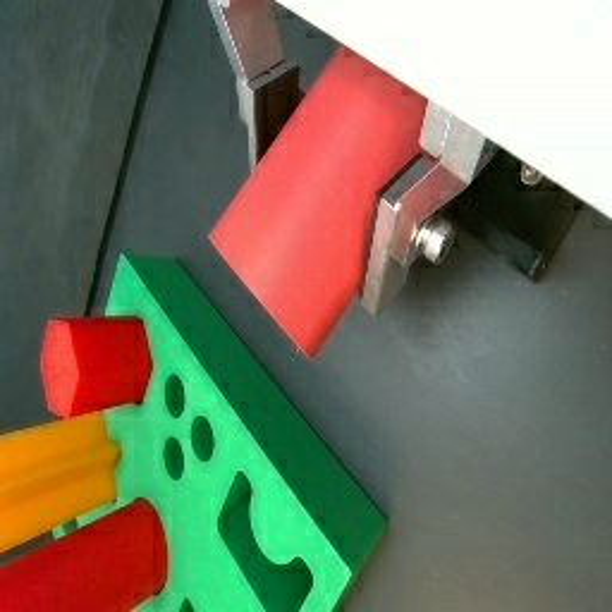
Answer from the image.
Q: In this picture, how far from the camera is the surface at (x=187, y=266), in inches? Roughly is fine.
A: Depth: 12 in.
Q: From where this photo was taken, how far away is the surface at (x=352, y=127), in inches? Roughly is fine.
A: 5 in.
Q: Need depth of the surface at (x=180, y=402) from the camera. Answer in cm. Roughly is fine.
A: 26 cm or so.
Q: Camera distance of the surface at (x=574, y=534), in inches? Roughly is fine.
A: 7 in or so.
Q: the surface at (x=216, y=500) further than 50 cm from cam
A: nope
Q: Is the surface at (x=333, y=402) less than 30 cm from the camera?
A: yep
